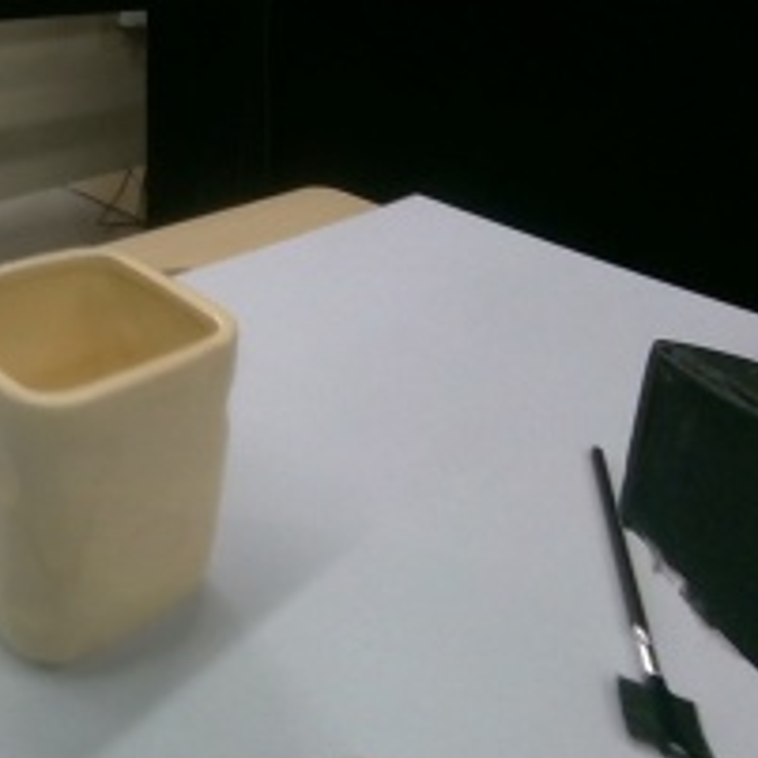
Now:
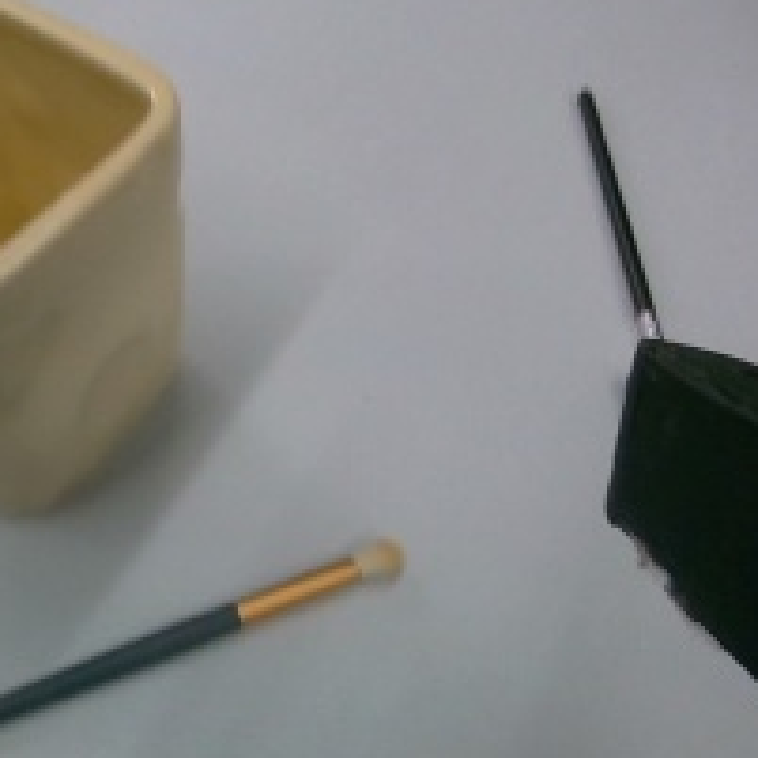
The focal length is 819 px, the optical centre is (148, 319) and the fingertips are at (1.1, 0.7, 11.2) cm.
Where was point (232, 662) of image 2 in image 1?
out of view
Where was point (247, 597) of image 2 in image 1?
out of view
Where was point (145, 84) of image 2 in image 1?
[215, 316]
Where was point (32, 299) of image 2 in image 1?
[104, 427]
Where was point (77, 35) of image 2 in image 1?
[175, 285]
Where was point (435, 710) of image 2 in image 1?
out of view
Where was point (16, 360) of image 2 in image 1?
[80, 469]
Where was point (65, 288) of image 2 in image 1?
[130, 432]
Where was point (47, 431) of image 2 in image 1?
[89, 559]
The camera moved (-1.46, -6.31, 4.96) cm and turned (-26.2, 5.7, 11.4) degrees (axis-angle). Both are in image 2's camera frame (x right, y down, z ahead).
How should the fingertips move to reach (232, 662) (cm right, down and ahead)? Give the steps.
In image 1: out of view, so can't triangulate
Depth: about 21.3 cm
Right of the camera = (x - centre x) * depth / focal length = (232 - 148) * 21.3 / 819 = 2.2 cm
Down from the camera = (y - centre y) * depth / focal length = (662 - 319) * 21.3 / 819 = 8.9 cm
From the fingertips = (right, down, depth) - fingertips = (2.2, 8.9, 21.3) - (1.1, 0.7, 11.2) = (1.1, 8.2, 10.1) cm
Is that point where the fingertips would close? no
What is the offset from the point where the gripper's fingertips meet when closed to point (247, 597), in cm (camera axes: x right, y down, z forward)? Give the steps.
In image 1: out of view, so can't triangulate
Depth: about 22.1 cm
Right of the camera = (x - centre x) * depth / focal length = (247 - 148) * 22.1 / 819 = 2.7 cm
Down from the camera = (y - centre y) * depth / focal length = (597 - 319) * 22.1 / 819 = 7.5 cm
From the fingertips = (right, down, depth) - fingertips = (2.7, 7.5, 22.1) - (1.1, 0.7, 11.2) = (1.6, 6.8, 10.9) cm
Is that point where the fingertips would close? no
